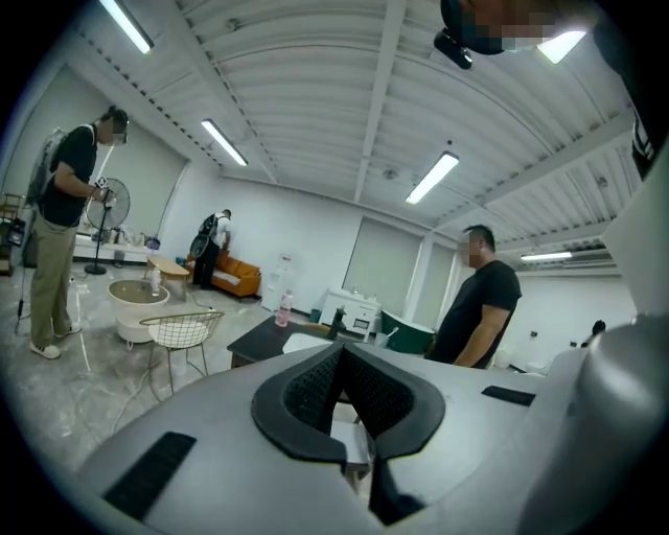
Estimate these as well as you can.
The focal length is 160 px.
What distance is the spot at column 292, row 316 from the camera at?
A) 461 cm B) 201 cm C) 305 cm D) 697 cm
C

Between the spot at column 438, row 239 and the spot at column 414, row 310, what's the distance?
A) 178 cm B) 65 cm C) 107 cm D) 39 cm
A

Would you say the spot at column 414, row 310 lies more than 100 cm from where the camera is?
A) Yes B) No
A

farther from camera: the spot at column 451, row 146 or the spot at column 313, row 187?
A) the spot at column 451, row 146 B) the spot at column 313, row 187
B

How far does the spot at column 459, row 284 sit from the spot at column 313, row 187?
A) 833 cm B) 419 cm
B

